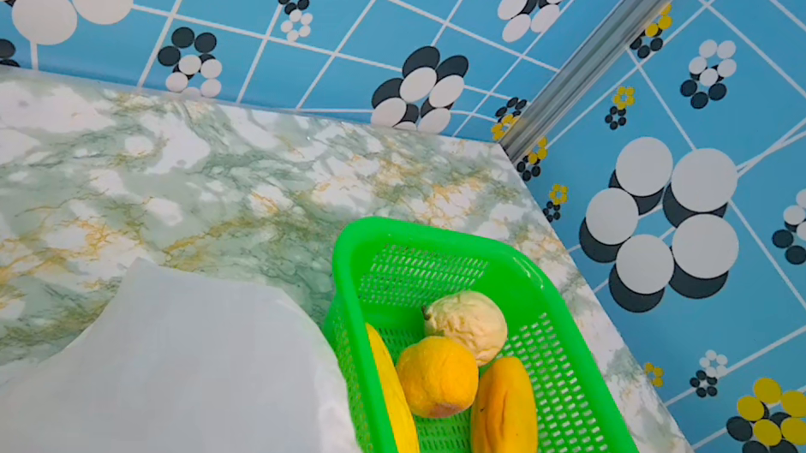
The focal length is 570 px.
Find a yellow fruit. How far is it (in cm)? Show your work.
Pixel: (504, 409)
Opposite edges: (471, 426), (537, 426)
Size in the image = 537 − 471 = 66 px
Actual size ≈ 5.7 cm
Depth = focal length × actual size / size in the image = 570 × 5.7 / 66 = 49.2 cm
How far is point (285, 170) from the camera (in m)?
0.64
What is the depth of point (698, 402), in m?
0.75
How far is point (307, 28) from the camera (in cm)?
65.7
